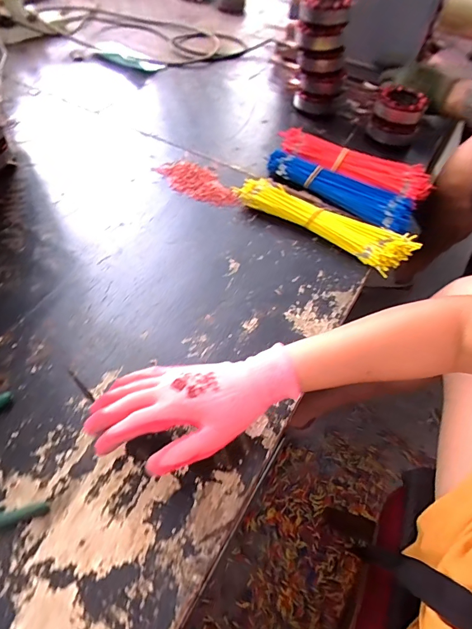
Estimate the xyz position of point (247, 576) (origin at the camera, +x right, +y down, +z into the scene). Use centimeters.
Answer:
(2.3, 52.0, 80.2)

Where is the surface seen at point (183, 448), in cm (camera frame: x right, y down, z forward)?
(-4.4, 11.4, 34.3)

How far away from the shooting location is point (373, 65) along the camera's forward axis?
850 mm

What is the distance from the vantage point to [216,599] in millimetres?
777

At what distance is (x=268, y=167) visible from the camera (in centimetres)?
67.5

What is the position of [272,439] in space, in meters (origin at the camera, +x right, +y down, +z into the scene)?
(0.036, 0.126, 0.406)

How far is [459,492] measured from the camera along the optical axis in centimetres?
48.1

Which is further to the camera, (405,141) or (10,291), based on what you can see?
(405,141)

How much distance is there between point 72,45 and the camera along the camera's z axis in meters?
0.92

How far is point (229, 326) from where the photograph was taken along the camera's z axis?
0.49 m

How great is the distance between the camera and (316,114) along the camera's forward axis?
2.576 feet

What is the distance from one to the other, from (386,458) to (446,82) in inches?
31.75

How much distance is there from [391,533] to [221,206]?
0.53 metres

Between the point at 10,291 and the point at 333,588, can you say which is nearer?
the point at 10,291

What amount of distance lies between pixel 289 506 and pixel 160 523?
0.60 metres

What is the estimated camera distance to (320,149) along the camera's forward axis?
680 millimetres

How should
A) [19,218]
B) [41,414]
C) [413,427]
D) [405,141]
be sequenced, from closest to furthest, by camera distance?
[41,414] < [19,218] < [405,141] < [413,427]

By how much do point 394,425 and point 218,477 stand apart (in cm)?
75.5

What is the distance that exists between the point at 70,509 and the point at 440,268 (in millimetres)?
1071

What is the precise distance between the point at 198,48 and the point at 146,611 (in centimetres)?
113.7

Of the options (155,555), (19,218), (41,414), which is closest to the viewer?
(155,555)

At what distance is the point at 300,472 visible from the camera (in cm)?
93.0

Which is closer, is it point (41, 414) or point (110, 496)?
point (110, 496)
